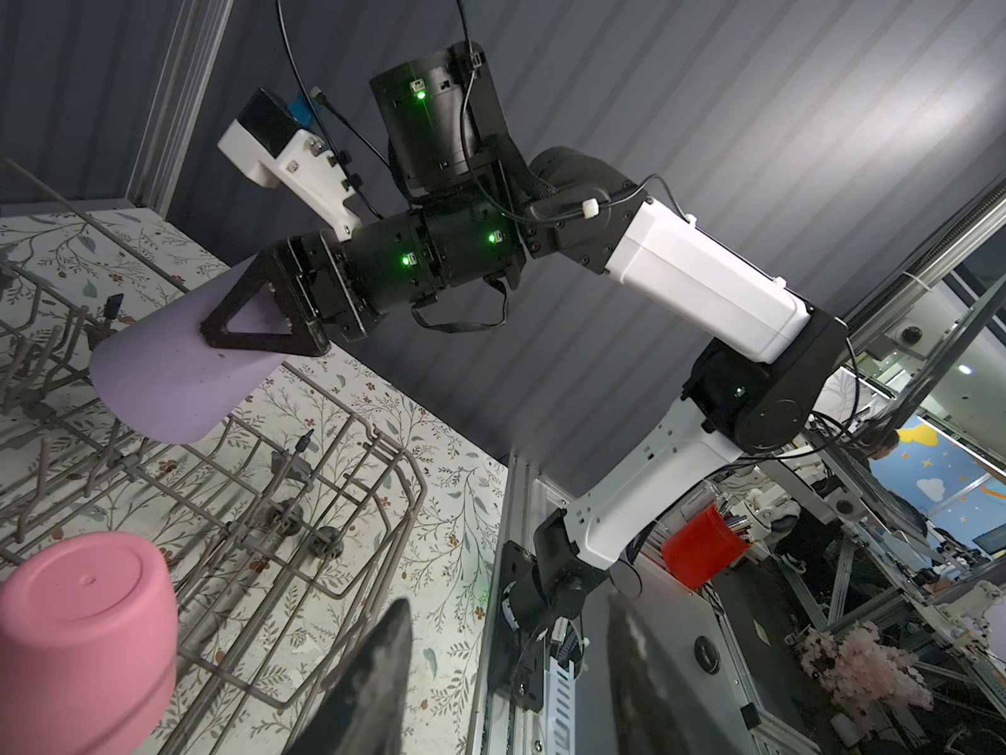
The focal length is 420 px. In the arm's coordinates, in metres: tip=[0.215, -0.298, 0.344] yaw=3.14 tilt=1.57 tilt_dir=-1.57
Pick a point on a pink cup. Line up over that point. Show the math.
Pink cup: at (78, 651)
Spot straight below the gripper: below the image
Offset right in the image ≈ -0.103 m
Offset up in the image ≈ 0.058 m
Image right, in the arm's axes = (cos(yaw), sin(yaw)) = (cos(3.14), sin(3.14)) = (-1.000, 0.002)
Image up, in the arm's axes = (-sin(yaw), cos(yaw)) = (-0.002, -1.000)
Move = offset right × image right + offset up × image up = -0.103 × (-1.000, 0.002) + 0.058 × (-0.002, -1.000) = (0.103, -0.058) m
New position = tip + move = (0.215, -0.298) + (0.103, -0.058) = (0.318, -0.356) m
Length of the move = √(0.103² + (-0.058)²) = 0.118 m
Lined up before moving (within 0.02 m)? 0.118 ≥ 0.02, so no
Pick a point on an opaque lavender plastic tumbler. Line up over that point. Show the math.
Opaque lavender plastic tumbler: at (171, 384)
Spot straight below the gripper: below the image
Offset right in the image ≈ -0.162 m
Offset up in the image ≈ 0.194 m
Image right, in the arm's axes = (cos(yaw), sin(yaw)) = (cos(3.14), sin(3.14)) = (-1.000, 0.002)
Image up, in the arm's axes = (-sin(yaw), cos(yaw)) = (-0.002, -1.000)
Move = offset right × image right + offset up × image up = -0.162 × (-1.000, 0.002) + 0.194 × (-0.002, -1.000) = (0.162, -0.194) m
New position = tip + move = (0.215, -0.298) + (0.162, -0.194) = (0.377, -0.492) m
Length of the move = √(0.162² + (-0.194)²) = 0.253 m
Lined up before moving (within 0.02 m)? 0.253 ≥ 0.02, so no
